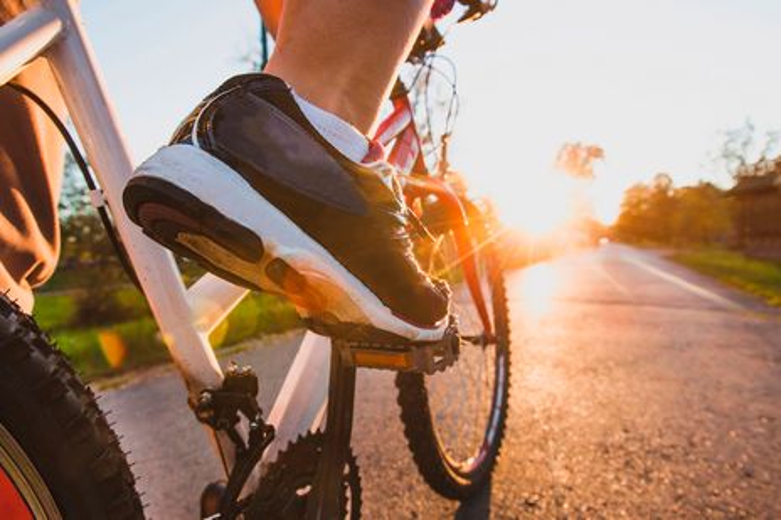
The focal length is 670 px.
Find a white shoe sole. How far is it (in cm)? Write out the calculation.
Pixel: (278, 246)
Edges: (154, 155), (436, 340)
Size in pixels = sqrt((436 - 154)^2 + (340 - 155)^2) = 337 px
Actual size: about 25.5 cm
Depth = focal length * actual size / size in pixels = 670 * 25.5 / 337 = 50.7 cm
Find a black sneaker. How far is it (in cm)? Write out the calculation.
Pixel: (286, 216)
Edges: (172, 138), (445, 323)
Size in pixels = sqrt((445 - 172)^2 + (323 - 138)^2) = 330 px
Actual size: about 25.5 cm
Depth = focal length * actual size / size in pixels = 670 * 25.5 / 330 = 51.8 cm
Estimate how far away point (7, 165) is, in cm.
59.2
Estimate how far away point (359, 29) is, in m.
0.540
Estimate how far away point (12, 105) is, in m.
0.608
